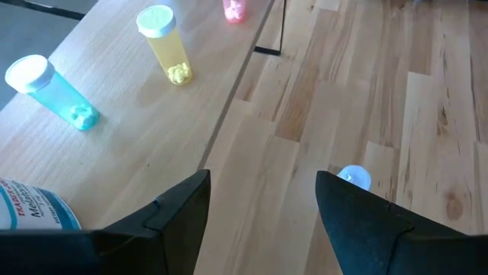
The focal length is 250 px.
> To get the white cap at pixel (29, 73) out of the picture by the longest sideways route, do I slide it left or right?
[A] right [B] left
A
> Which side edge of the image is the yellow bottle at pixel (156, 20) close to, right or left?
[A] left [B] right
A
> If the gripper slid straight sideways into the yellow bottle at pixel (156, 20), which side of the yellow bottle at pixel (156, 20), as the camera sees it, would take the hit, right or left?
[A] left [B] right
B
> Printing this photo line by line beginning at the top, would the white cap at pixel (29, 73) start printing earlier than the yellow bottle at pixel (156, 20)?
[A] yes [B] no
B
> Suppose the white cap at pixel (29, 73) gets nudged to the left in the picture; would it end up more centred?
[A] no [B] yes
A
